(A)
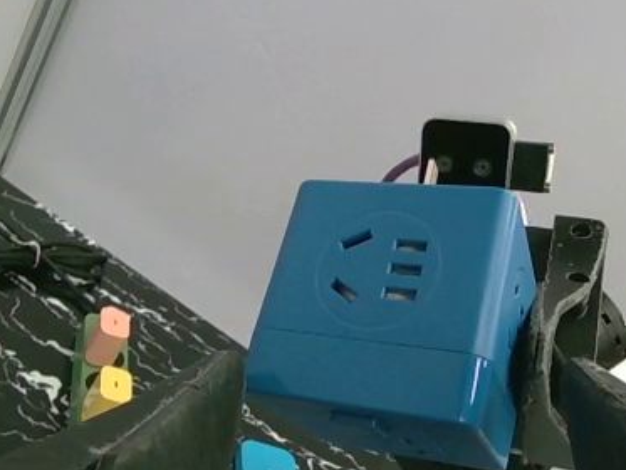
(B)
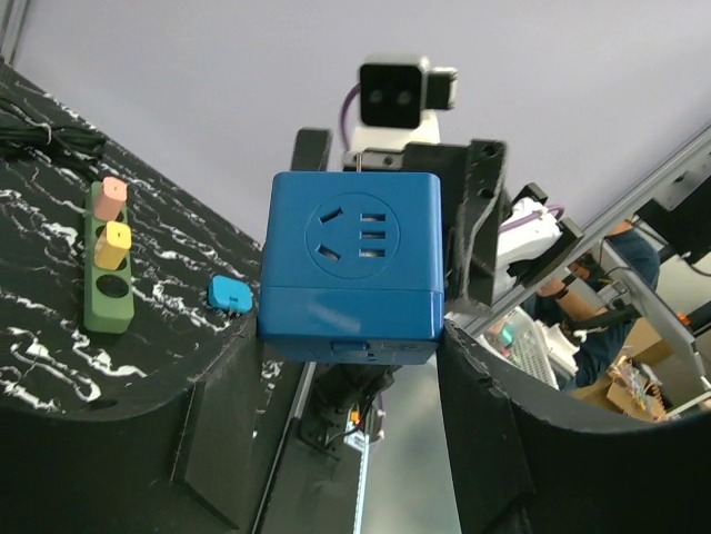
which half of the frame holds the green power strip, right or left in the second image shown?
left
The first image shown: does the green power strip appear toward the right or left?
left
